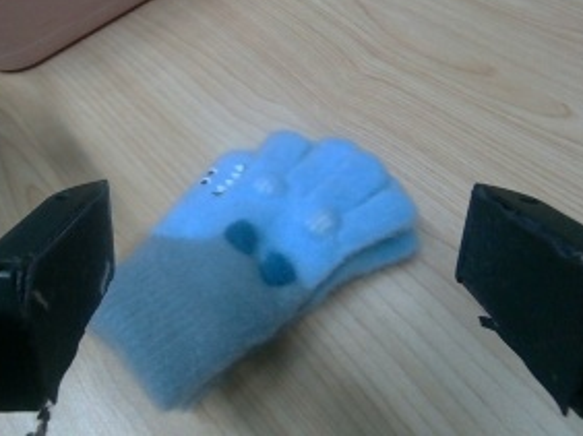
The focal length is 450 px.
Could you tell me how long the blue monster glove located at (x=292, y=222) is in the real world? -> Around 128 millimetres long.
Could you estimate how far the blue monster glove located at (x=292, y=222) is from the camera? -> 181 millimetres, roughly.
